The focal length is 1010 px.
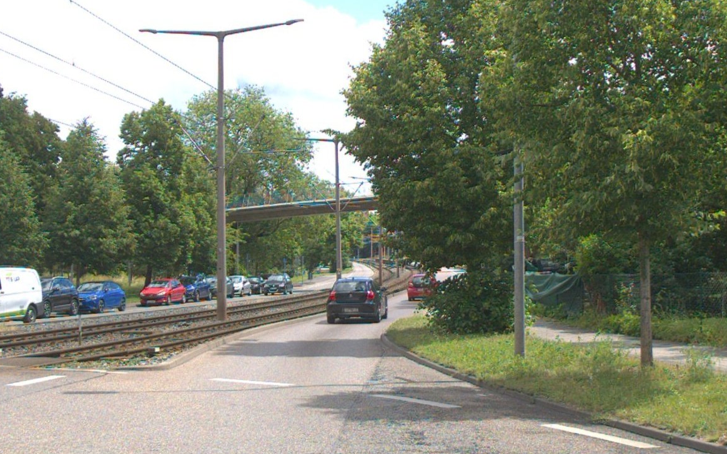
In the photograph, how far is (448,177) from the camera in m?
21.2

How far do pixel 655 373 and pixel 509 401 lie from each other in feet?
6.11

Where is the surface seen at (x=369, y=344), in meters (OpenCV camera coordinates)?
(0.13, 2.55, 22.91)

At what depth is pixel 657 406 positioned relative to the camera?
10789mm

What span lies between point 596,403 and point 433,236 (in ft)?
35.3

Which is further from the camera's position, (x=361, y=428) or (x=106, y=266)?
(x=106, y=266)

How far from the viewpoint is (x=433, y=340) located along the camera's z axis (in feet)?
67.9

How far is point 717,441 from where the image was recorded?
9.25m

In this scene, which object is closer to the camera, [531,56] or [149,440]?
[149,440]

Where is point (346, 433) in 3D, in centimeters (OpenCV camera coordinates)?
(-17, 193, 978)

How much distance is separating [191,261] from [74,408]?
5824cm

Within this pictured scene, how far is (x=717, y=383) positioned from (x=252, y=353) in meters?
10.8

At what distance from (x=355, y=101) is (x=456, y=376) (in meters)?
7.62

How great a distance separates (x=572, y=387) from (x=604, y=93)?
14.8 ft

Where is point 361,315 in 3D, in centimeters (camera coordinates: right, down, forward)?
(-6, 262, 3137)

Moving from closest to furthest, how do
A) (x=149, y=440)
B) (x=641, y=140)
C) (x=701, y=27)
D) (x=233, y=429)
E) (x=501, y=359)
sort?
(x=149, y=440), (x=233, y=429), (x=641, y=140), (x=701, y=27), (x=501, y=359)

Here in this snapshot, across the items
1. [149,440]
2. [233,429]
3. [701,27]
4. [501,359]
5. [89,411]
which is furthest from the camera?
[501,359]

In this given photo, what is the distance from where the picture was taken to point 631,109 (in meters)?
12.6

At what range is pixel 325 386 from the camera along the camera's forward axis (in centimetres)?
1394

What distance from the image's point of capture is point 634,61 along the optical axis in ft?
42.1

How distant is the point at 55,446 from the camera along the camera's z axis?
29.2 feet

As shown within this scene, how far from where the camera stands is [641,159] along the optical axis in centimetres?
1256

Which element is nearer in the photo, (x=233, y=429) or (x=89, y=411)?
(x=233, y=429)
